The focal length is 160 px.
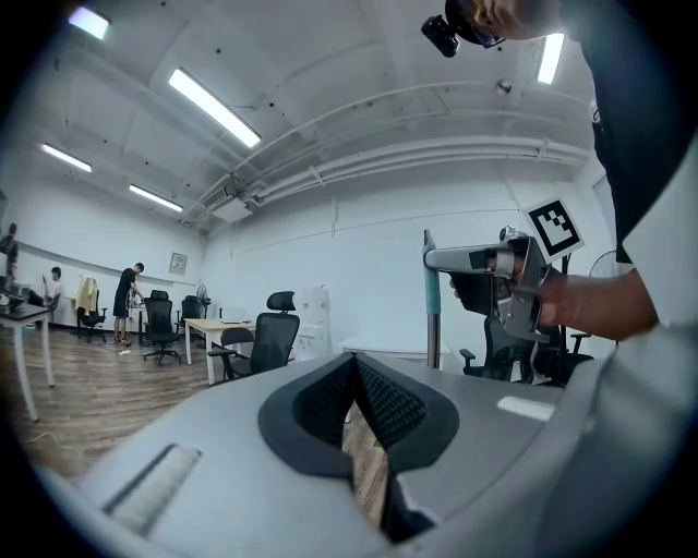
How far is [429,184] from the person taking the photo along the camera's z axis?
1.88 m

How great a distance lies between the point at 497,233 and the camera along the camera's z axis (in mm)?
1478

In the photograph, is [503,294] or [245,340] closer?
[503,294]

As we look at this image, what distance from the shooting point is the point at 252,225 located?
9.760 ft

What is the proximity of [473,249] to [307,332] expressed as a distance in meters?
1.89

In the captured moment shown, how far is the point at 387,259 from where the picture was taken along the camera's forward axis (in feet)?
6.24

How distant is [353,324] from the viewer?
1.91 meters

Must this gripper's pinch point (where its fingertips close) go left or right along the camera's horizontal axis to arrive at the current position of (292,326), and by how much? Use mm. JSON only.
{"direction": "left", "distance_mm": 464}

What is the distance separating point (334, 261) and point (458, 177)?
6.617 ft

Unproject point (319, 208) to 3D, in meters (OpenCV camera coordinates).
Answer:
(-0.486, -1.049, 2.419)

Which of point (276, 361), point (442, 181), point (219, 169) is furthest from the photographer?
point (219, 169)

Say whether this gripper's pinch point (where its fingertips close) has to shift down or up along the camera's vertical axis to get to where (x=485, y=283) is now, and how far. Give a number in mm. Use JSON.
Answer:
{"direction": "up", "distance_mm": 44}

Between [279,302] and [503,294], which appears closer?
[503,294]

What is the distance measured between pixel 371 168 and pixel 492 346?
2145 millimetres

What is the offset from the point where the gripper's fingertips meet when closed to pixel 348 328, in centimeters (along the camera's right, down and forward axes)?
(-3.2, 57.9, 181.7)

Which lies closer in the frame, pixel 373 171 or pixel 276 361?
pixel 276 361

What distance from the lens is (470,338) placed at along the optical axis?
56.62 inches

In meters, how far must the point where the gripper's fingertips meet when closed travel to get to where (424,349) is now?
1.25

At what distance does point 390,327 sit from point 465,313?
815 millimetres

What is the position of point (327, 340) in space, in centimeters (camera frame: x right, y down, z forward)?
(-27.8, 79.2, 193.3)

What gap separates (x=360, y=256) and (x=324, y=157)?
72.03 inches

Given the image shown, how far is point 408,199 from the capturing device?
6.364 ft

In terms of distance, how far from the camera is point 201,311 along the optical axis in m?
2.92

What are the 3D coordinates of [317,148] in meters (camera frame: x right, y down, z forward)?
(-0.451, -1.776, 1.930)

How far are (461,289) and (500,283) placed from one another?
0.05m

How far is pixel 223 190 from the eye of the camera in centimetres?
217.4

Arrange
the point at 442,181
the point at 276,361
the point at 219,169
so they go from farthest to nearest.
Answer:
the point at 219,169 > the point at 442,181 > the point at 276,361
